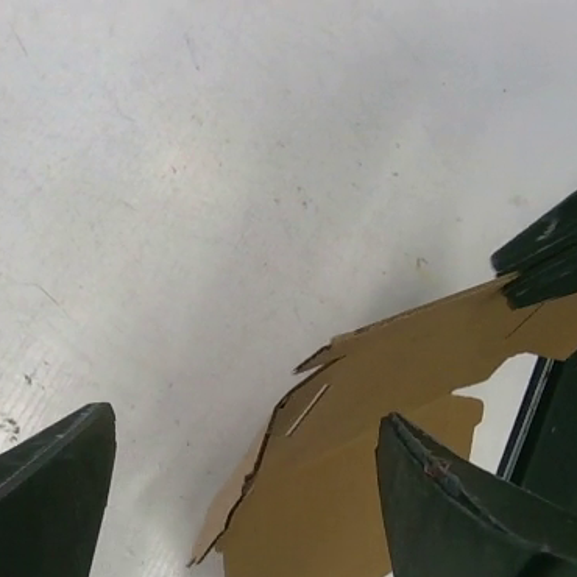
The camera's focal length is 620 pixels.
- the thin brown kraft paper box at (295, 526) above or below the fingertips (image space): Below.
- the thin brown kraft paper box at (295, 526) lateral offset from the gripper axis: 2 centimeters to the right.
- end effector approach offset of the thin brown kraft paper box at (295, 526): 5 centimeters.
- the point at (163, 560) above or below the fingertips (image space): Below.
